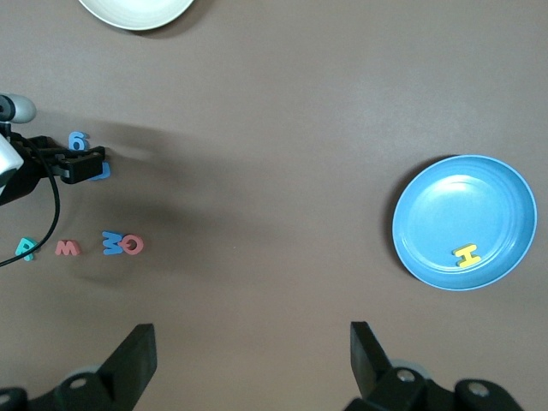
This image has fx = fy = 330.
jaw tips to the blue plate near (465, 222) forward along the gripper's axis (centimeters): 31.6
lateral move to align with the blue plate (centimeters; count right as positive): 29.1
